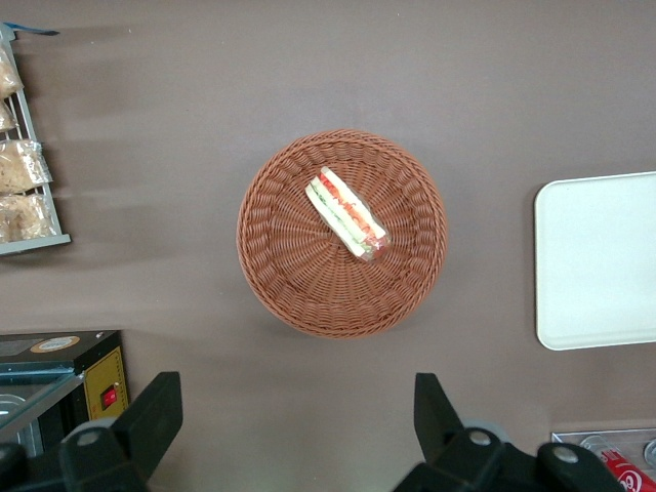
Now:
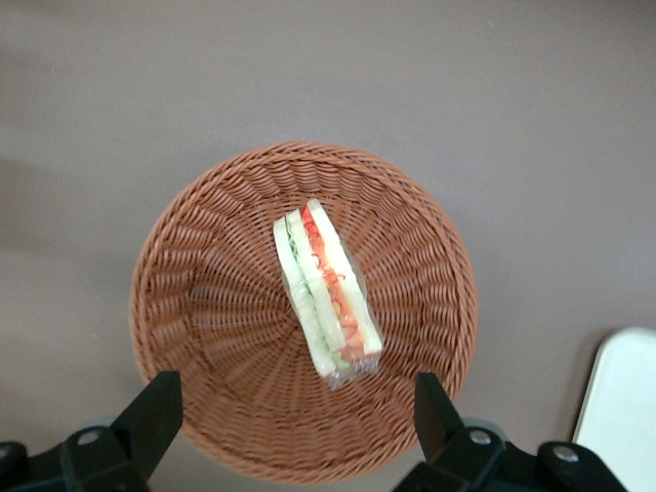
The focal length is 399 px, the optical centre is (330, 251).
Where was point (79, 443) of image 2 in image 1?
on the gripper
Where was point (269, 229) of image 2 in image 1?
[303, 193]
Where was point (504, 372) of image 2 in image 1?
[478, 235]
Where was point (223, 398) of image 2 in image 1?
[311, 303]
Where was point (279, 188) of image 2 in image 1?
[301, 167]
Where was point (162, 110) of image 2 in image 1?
[214, 144]
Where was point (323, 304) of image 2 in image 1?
[348, 222]
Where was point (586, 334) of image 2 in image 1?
[525, 194]
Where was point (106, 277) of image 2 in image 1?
[216, 256]
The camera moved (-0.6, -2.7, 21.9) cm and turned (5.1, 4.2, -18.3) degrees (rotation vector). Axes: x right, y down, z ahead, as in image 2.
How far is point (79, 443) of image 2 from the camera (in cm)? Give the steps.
Match in image 1: it moves with the camera, so can't triangulate
Estimated depth ≈ 10.1 cm
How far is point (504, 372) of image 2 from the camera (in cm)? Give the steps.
Match in image 1: (478, 235)
Lens distortion: small
With the camera's turn undone = (478, 235) rotated by (-5.1, -4.2, 18.3) degrees = (439, 312)
Shift in x = 439 - 504 = -65 px
Pixels from centre = 439 - 330 = 109 px
Depth = (focal length × move right - pixels from centre × move ahead) / shift = (399 × (-0.6) - 109 × 21.9) / (-65) = (-239.4 - 2387.1) / (-65) = -2626.5 / (-65) = 40.4 cm
